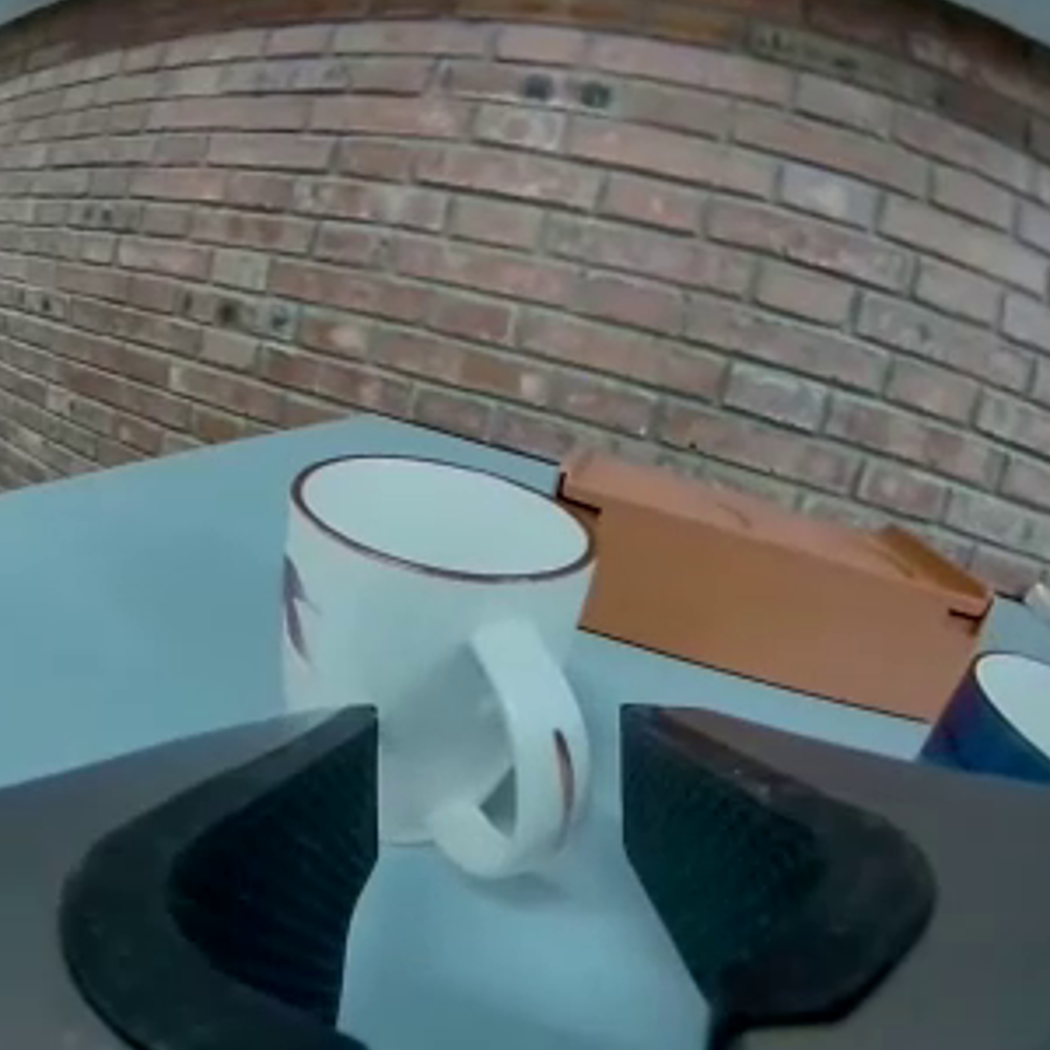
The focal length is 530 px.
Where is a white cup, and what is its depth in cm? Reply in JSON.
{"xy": [432, 586], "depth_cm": 10.6}
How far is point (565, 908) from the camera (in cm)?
11.8
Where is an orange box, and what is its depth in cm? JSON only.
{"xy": [726, 579], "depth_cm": 24.3}
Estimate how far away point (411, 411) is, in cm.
65.3
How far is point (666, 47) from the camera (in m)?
0.503
